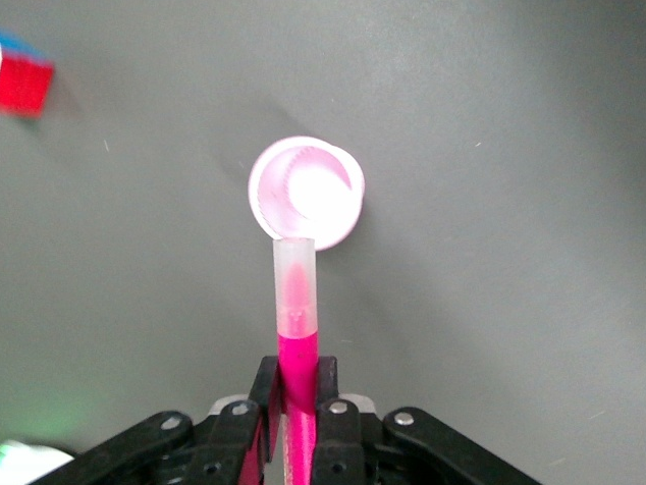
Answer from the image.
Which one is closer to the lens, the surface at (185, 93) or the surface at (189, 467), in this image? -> The surface at (189, 467)
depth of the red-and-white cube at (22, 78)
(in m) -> 0.40 m
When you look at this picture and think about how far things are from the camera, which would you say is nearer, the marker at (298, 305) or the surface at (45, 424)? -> The marker at (298, 305)
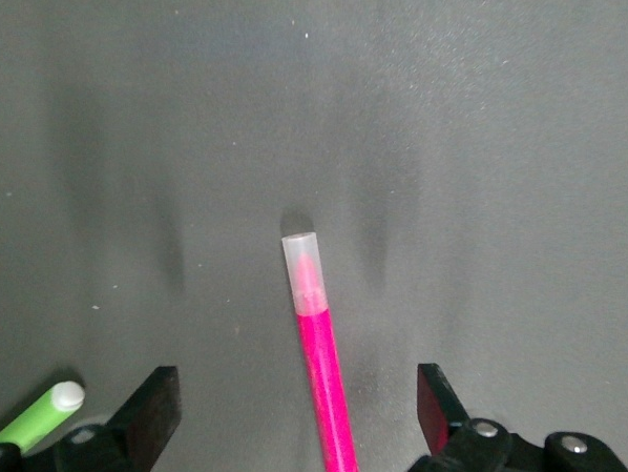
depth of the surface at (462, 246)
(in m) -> 0.19 m
